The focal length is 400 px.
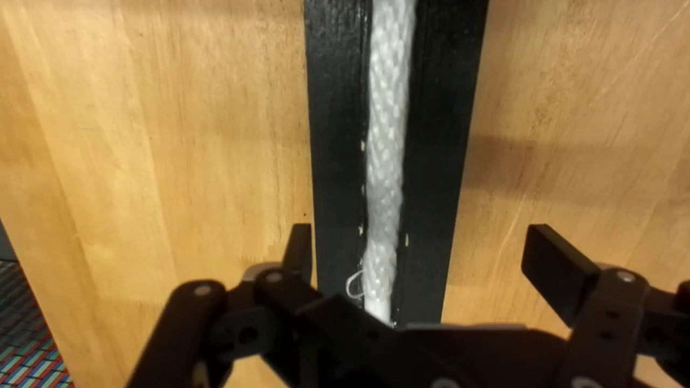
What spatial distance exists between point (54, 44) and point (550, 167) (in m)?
0.30

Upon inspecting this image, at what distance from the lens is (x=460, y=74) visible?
0.502ft

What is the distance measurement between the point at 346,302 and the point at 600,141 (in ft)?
0.61

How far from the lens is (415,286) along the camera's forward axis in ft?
0.68

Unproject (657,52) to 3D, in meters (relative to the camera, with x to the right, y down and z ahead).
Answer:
(0.148, -0.069, 0.188)

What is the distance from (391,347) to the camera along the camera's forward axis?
0.08 meters

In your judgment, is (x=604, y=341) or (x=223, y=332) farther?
(x=223, y=332)

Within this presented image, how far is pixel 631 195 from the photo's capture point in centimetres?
22.4

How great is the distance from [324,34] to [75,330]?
373 millimetres

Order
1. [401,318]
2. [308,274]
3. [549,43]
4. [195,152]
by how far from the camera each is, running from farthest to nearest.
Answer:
1. [195,152]
2. [401,318]
3. [549,43]
4. [308,274]

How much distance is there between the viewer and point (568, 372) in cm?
7.1

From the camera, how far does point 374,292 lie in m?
0.21

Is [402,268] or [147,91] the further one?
[147,91]

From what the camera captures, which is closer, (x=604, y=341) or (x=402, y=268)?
(x=604, y=341)

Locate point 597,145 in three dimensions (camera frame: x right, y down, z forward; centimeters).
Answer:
(13.5, -2.8, 21.3)

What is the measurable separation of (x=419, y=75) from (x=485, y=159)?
3.58 inches

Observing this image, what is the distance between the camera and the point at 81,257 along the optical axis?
31.7 centimetres

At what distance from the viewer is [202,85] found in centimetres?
23.1

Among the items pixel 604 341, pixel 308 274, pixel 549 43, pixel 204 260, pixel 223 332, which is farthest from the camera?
pixel 204 260

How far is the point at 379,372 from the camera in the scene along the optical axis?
0.07 metres

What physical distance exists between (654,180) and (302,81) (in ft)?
0.66

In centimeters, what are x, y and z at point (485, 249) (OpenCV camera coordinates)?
(8.9, 3.4, 25.5)

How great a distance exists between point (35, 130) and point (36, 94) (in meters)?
0.03
